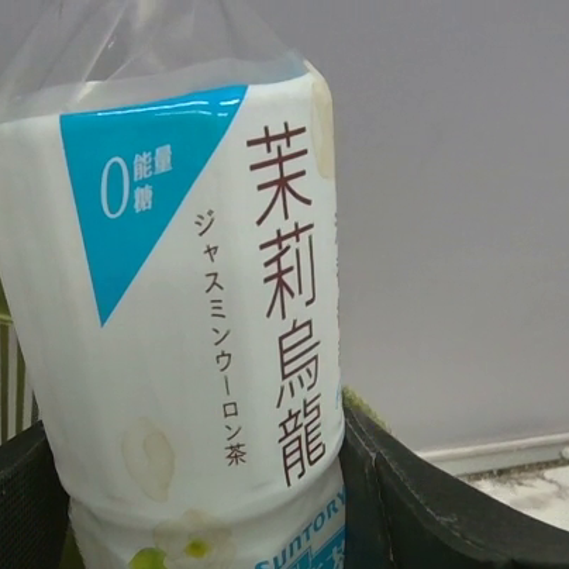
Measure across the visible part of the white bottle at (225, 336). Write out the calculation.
Physical size ≈ 5.2 cm
Opposite edges: (21, 344), (338, 333)
Size in the image = √((338 − 21)² + (344 − 333)²) = 317 px
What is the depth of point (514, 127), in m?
0.279
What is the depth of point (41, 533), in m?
0.118
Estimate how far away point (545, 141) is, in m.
0.292
